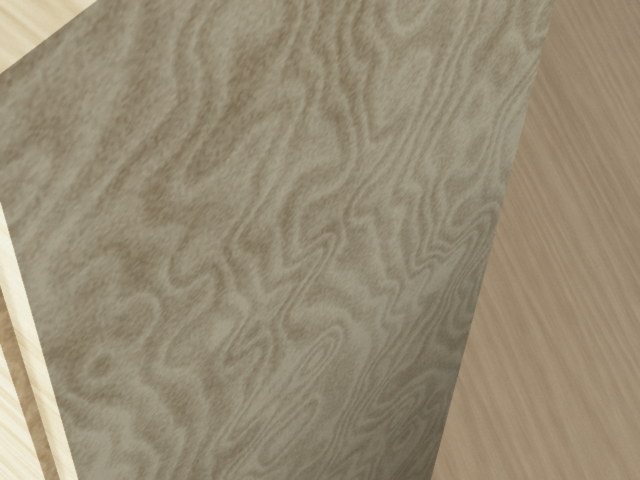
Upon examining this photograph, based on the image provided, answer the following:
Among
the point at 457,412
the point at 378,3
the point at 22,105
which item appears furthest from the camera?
the point at 457,412

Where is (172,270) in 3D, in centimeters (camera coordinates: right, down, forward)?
(-2.9, 0.6, 28.0)

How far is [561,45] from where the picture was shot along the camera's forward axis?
1.047m

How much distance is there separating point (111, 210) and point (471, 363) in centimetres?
68.0

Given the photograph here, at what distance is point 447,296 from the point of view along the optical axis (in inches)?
18.10

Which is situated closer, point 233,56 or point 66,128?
point 66,128

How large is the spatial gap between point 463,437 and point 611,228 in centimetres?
18.7

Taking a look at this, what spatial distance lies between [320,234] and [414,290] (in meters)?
0.097

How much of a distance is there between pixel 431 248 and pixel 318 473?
9.8 cm

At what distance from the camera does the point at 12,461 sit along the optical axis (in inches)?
12.85

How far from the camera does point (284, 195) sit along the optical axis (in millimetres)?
302

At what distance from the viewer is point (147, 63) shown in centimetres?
22.5

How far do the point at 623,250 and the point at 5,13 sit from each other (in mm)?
794

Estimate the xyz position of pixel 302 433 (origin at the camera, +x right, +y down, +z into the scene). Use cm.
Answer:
(-0.5, 5.7, 42.4)

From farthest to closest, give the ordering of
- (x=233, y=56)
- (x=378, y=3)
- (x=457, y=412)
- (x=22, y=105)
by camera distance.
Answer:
(x=457, y=412) > (x=378, y=3) > (x=233, y=56) > (x=22, y=105)

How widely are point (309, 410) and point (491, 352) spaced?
1.674ft

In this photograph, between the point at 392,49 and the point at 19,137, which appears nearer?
the point at 19,137

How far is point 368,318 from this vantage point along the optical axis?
1.329 ft

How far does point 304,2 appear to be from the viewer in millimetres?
255

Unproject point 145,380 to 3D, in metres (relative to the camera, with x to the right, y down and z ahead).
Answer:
(-0.037, 0.030, 0.303)

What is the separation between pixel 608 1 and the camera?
3.512ft

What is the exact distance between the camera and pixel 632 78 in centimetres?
103.3
